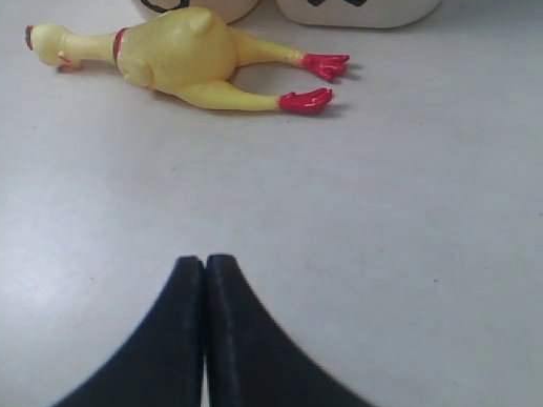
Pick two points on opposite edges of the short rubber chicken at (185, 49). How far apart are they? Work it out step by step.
True span ≈ 8.2 cm
Opposite edges: (173, 94), (197, 7)
Span in the image = √((197 − 173)² + (94 − 7)²) = 90 px
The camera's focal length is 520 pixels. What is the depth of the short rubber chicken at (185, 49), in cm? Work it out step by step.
Depth = focal length × true span / span in the image = 520 × 8.2 / 90 = 47.4 cm
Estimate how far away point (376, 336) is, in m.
0.324
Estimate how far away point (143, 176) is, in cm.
47.5
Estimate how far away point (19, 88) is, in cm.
63.4
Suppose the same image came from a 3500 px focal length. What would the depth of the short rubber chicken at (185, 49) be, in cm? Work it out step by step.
Depth = focal length × true span / span in the image = 3500 × 8.2 / 90 = 318.9 cm
